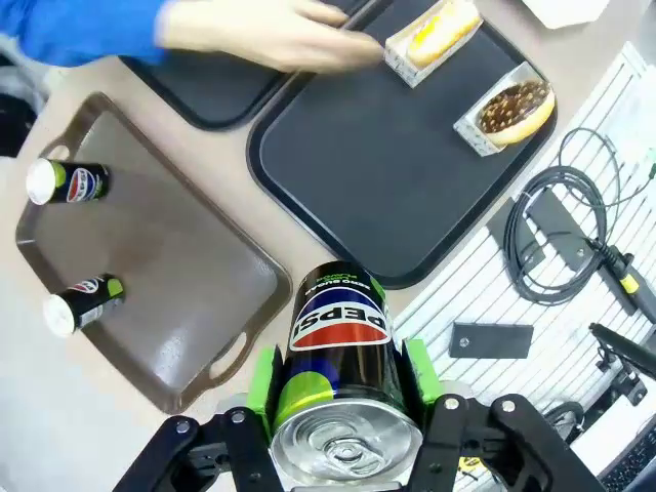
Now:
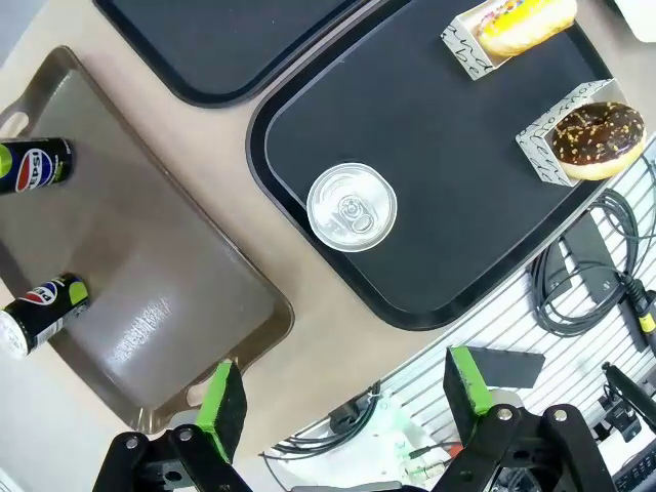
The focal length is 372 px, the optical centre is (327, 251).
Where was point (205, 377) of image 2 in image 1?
[225, 352]
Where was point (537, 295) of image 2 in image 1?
[513, 269]
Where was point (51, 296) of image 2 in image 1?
[93, 287]
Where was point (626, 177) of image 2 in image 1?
[582, 154]
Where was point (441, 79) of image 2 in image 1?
[387, 90]
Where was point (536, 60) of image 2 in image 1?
[463, 63]
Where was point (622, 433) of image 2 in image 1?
[628, 396]
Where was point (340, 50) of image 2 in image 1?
[309, 79]
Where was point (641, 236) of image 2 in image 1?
[607, 204]
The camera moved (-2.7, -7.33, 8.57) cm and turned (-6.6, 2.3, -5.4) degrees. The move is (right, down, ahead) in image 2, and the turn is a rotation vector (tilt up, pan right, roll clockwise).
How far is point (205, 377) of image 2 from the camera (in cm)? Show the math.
Same point in image 1: (225, 352)
Lens distortion: too large to triangulate
Estimated depth ~ 38.0 cm
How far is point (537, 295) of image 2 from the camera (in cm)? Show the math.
Same point in image 1: (513, 269)
Lens distortion: too large to triangulate
Estimated depth ~ 47.1 cm
